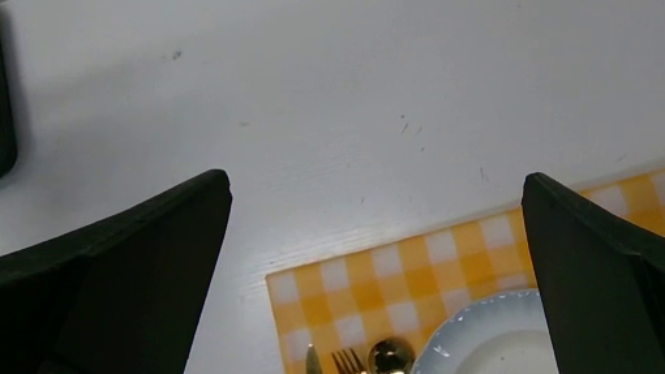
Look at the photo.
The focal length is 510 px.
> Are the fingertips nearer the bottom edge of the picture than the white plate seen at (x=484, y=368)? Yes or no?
No.
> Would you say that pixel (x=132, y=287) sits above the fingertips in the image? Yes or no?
No.
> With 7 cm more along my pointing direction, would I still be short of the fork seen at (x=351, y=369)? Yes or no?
No
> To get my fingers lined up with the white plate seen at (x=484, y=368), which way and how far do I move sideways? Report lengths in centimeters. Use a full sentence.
Taken left-right from the claw, the white plate seen at (x=484, y=368) is located 8.1 cm to the right.
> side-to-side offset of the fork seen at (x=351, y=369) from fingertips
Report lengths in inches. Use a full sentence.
The lateral offset of the fork seen at (x=351, y=369) from the gripper fingertips is 1.3 in to the left.
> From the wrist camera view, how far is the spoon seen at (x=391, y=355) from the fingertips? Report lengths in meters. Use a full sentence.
The straight-line distance between the gripper tips and the spoon seen at (x=391, y=355) is 0.343 m.
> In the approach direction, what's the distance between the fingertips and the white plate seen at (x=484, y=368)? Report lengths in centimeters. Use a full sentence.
Projected onto the approach axis, the distance from the fingertips to the white plate seen at (x=484, y=368) comes to 3.3 cm.
